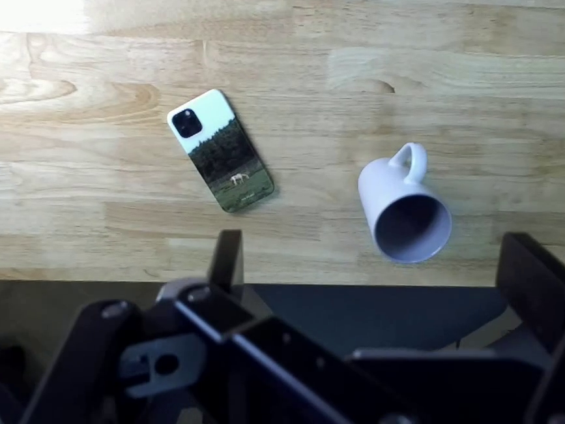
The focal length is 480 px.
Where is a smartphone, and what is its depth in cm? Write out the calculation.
Location: (210, 134)
Endpoints: (190, 100), (250, 204)
Size in the image = √((250 − 190)² + (204 − 100)²) = 120 px
Physical size ≈ 14.8 cm
Depth = focal length × physical size / size in the image = 480 × 14.8 / 120 = 59.2 cm
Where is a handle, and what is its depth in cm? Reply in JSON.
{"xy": [413, 152], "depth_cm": 49.9}
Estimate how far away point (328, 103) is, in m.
0.571
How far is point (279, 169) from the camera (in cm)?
60.3
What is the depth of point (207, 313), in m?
0.107
